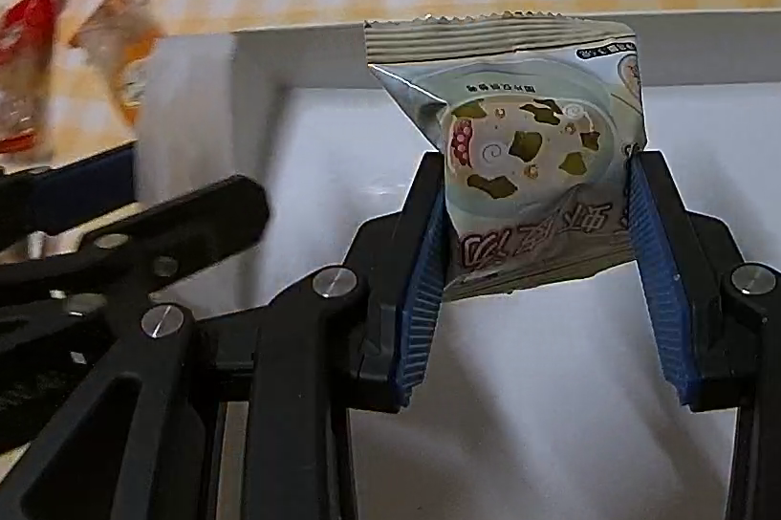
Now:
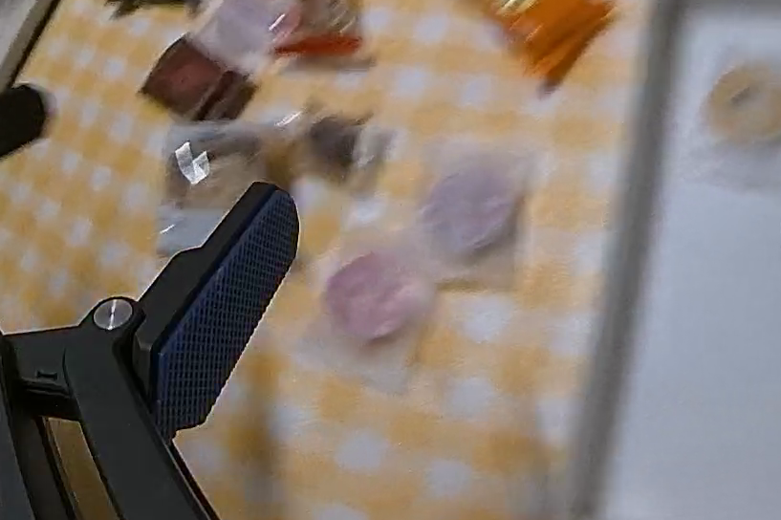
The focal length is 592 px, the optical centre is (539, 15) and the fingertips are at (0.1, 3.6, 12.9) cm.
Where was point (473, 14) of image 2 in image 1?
[116, 104]
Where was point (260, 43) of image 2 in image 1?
out of view
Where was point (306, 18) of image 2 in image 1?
[0, 114]
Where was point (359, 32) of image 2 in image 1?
[41, 126]
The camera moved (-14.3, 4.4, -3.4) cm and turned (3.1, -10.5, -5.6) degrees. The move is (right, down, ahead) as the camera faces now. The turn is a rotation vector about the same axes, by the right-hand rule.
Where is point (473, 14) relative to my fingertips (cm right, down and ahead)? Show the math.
In image 1: (116, 104)
Lens distortion: too large to triangulate
Estimated depth ≈ 32.9 cm
Right of the camera = (x - centre x) × depth / focal length = (473 - 539) × 32.9 / 592 = -3.7 cm
Down from the camera = (y - centre y) × depth / focal length = (14 - 15) × 32.9 / 592 = -0.1 cm
From the fingertips = (right, down, depth) - fingertips = (-3.7, -0.1, 32.9) - (0.1, 3.6, 12.9) = (-3.8, -3.7, 20.0) cm
Is that point where the fingertips would close? no
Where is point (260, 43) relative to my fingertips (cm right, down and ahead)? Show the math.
In image 1: out of view, so can't triangulate
Estimated depth ≈ 33.3 cm
Right of the camera ≈ -17.1 cm
Down from the camera ≈ 1.7 cm
From the fingertips = (right, down, depth) - fingertips = (-17.1, 1.7, 33.3) - (0.1, 3.6, 12.9) = (-17.2, -1.9, 20.4) cm
Is that point where the fingertips would close? no
